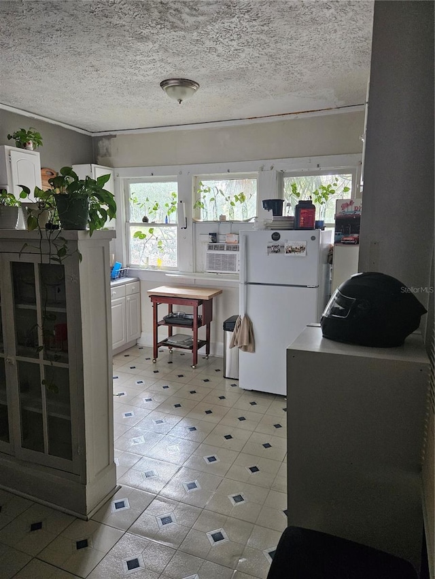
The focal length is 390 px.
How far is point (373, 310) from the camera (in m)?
1.35
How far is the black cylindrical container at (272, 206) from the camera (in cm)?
371.7
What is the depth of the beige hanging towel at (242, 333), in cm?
366.6
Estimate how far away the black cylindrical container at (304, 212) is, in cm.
342.2
